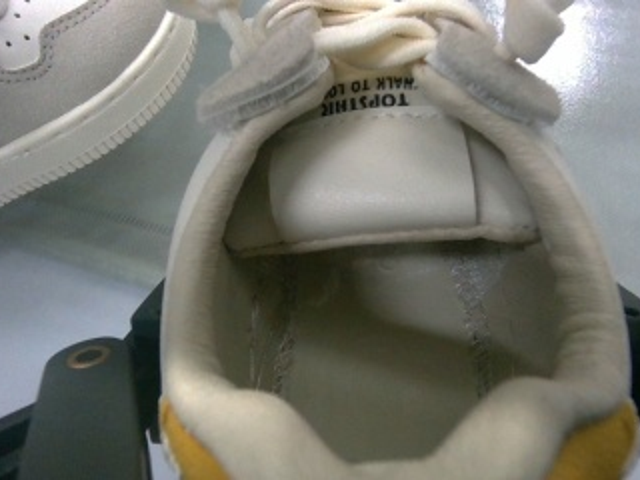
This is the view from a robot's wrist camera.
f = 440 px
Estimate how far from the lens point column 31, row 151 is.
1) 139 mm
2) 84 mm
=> 1) 139 mm
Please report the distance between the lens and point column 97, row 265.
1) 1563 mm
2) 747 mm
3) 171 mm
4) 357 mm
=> 3) 171 mm
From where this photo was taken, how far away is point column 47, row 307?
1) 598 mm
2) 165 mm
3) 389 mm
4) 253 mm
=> 2) 165 mm
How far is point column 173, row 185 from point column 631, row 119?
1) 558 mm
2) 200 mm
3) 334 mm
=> 2) 200 mm
